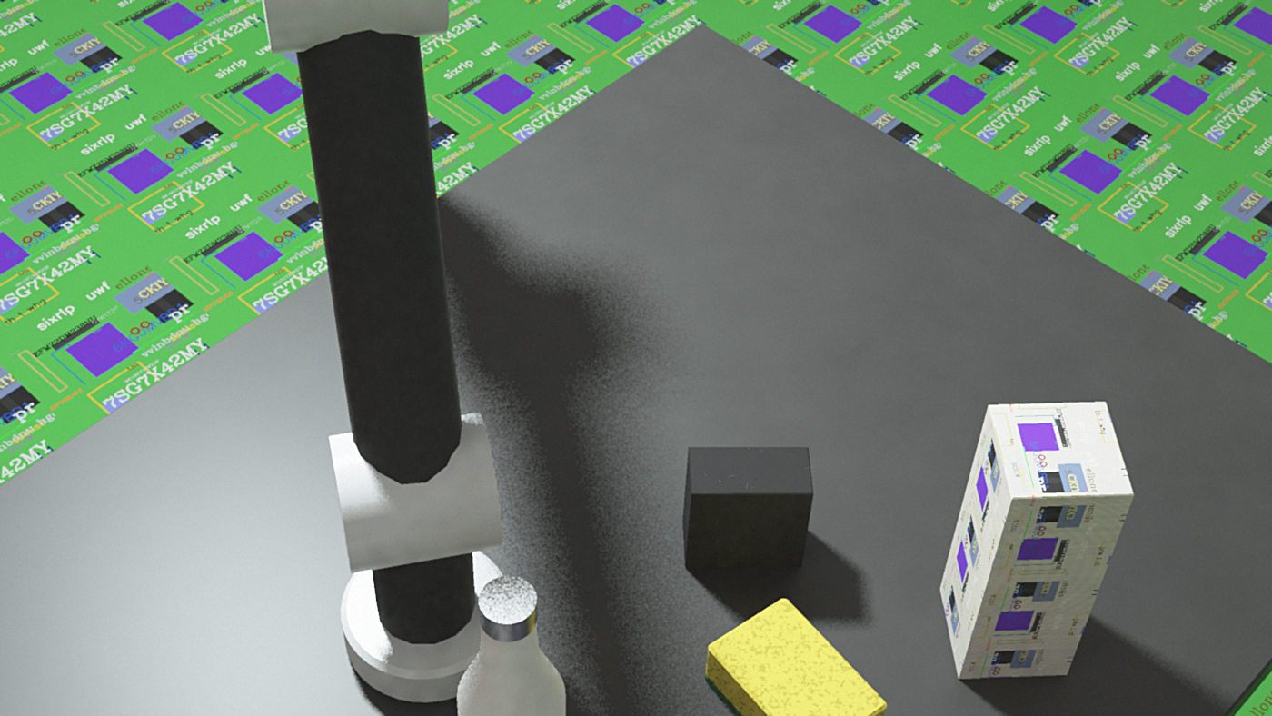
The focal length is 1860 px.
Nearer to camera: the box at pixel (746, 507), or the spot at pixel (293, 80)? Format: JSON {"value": "box at pixel (746, 507)"}
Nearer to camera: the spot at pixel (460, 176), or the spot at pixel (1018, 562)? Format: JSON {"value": "spot at pixel (1018, 562)"}
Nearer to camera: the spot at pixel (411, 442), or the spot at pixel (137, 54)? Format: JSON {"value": "spot at pixel (411, 442)"}
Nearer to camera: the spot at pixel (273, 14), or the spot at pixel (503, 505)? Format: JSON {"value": "spot at pixel (273, 14)"}
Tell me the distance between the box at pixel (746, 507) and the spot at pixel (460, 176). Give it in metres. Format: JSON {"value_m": 1.74}
